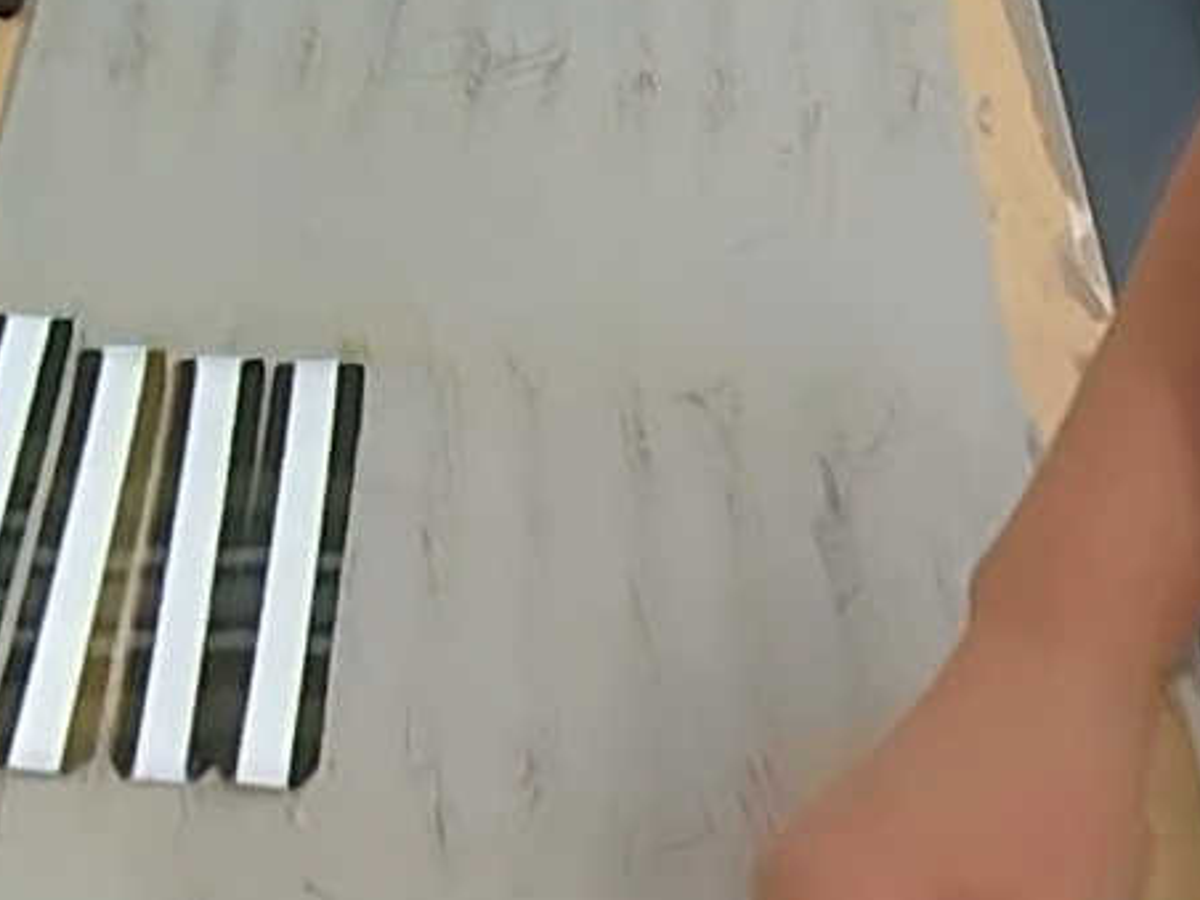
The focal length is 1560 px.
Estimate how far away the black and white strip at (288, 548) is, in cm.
49.4
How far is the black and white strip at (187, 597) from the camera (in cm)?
50.2
